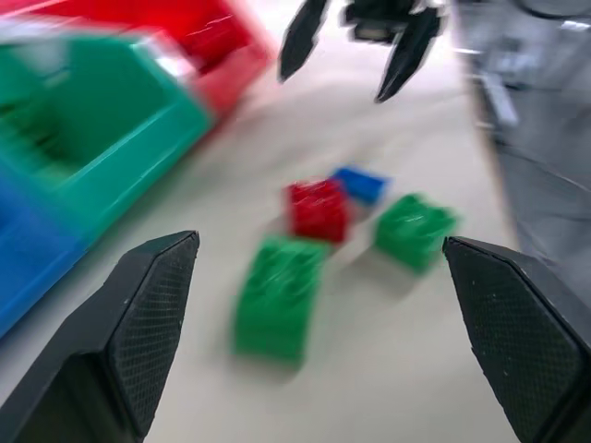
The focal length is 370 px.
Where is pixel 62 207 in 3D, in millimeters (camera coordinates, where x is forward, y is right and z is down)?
(158, -102, -7)

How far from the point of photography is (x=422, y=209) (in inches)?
7.41

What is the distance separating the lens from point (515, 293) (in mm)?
71

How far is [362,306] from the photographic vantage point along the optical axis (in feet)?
0.564

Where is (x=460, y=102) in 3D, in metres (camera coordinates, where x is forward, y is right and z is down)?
(0.313, 0.142, -0.104)

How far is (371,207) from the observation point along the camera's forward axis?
0.222 metres

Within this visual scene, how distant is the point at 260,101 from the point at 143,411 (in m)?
0.301

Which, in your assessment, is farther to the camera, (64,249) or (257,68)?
(257,68)

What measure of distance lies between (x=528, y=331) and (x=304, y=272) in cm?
10.0

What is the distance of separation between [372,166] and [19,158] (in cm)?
19.7

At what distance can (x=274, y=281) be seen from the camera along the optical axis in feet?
0.509

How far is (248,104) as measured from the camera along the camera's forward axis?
32.7cm

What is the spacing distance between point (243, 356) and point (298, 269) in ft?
0.144

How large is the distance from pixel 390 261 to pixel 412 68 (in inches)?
5.51

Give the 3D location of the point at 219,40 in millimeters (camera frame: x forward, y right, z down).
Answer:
(330, -70, -167)

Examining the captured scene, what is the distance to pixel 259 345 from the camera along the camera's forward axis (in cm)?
15.2

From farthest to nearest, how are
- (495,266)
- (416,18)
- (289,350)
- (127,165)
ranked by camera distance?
(416,18) > (127,165) > (289,350) > (495,266)

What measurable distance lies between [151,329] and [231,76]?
9.71 inches

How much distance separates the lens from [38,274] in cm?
14.5

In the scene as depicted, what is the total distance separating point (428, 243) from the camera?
6.87 inches

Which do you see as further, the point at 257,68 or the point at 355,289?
the point at 257,68

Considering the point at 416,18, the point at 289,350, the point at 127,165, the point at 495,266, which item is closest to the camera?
the point at 495,266

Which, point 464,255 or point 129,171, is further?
point 129,171
